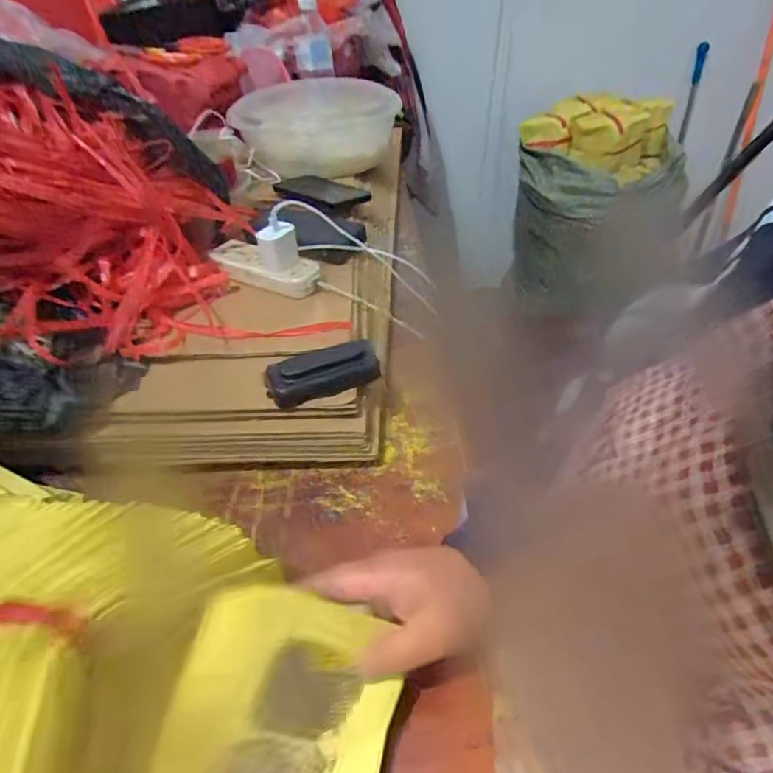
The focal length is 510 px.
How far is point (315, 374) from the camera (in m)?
0.459
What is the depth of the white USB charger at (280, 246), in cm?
56.7
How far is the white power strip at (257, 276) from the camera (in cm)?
59.7
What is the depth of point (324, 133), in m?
0.832
